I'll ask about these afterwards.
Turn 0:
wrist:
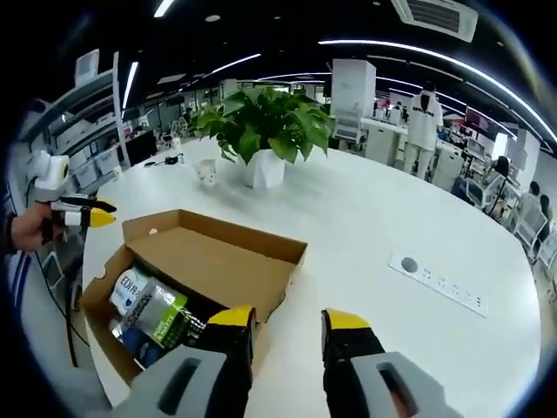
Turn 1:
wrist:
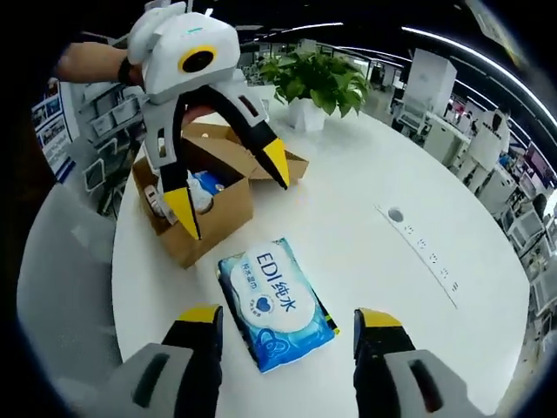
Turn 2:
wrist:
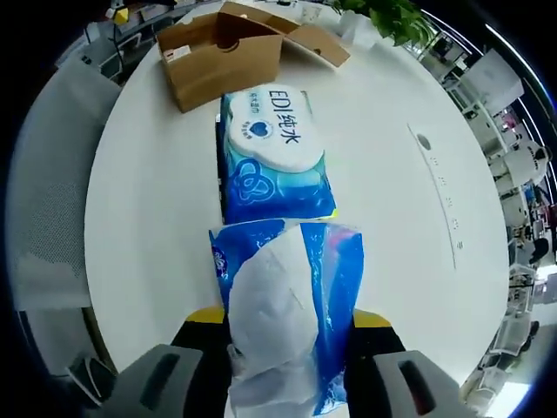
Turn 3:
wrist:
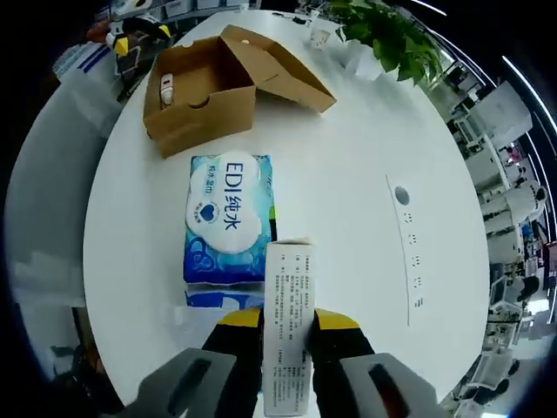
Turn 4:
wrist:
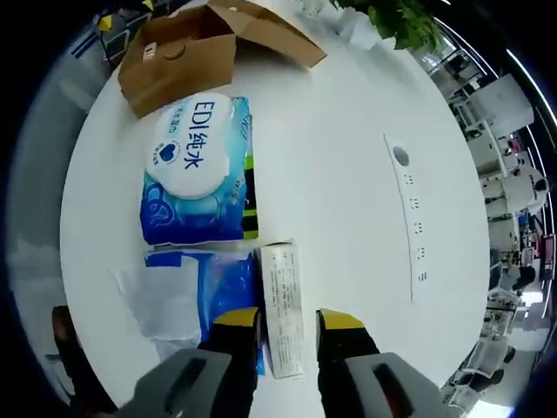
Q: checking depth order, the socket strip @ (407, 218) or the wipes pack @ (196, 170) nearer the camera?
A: Going with the wipes pack.
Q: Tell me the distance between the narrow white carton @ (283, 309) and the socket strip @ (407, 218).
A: I get 24.0 centimetres.
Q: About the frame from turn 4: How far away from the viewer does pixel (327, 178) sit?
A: That's 22.0 centimetres.
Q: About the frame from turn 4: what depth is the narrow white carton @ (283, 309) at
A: The depth is 12.8 centimetres.
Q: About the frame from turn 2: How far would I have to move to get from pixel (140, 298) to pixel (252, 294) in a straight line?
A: 16.9 centimetres or so.
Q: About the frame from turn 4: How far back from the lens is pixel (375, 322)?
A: Looks like 21.2 centimetres.
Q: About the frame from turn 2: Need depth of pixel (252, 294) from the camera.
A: Roughly 7.3 centimetres from the viewpoint.
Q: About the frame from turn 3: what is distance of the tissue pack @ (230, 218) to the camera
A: About 16.4 centimetres.
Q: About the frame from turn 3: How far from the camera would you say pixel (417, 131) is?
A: It's 40.7 centimetres away.
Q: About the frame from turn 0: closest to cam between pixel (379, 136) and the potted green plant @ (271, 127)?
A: The potted green plant @ (271, 127).
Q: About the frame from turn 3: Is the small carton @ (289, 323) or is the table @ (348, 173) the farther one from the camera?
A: My answer is the table.
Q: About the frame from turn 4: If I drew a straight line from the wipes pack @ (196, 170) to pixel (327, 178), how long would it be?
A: ~15.6 centimetres
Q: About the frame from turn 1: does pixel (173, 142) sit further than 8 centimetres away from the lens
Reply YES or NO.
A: YES
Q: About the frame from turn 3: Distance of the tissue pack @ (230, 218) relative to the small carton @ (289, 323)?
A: Estimated: 11.1 centimetres.
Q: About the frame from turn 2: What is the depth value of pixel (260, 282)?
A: About 7.5 centimetres.
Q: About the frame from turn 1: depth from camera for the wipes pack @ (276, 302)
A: Roughly 17.3 centimetres.
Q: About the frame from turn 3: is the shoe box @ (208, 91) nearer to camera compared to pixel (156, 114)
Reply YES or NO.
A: NO
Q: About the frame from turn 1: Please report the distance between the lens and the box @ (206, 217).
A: I'd say 23.7 centimetres.
